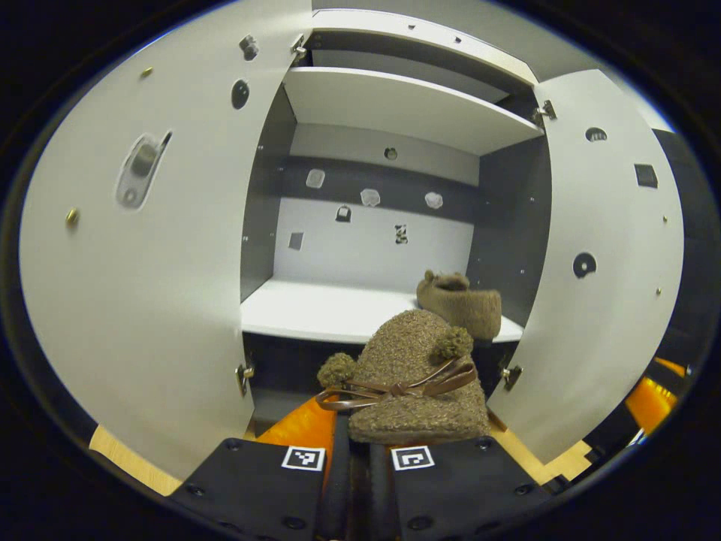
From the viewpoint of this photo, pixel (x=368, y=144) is 53.7 cm away.
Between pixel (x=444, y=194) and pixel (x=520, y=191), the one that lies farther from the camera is pixel (x=444, y=194).
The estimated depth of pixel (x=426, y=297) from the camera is 42.7 cm.
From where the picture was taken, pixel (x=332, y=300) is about 49.3 cm away.
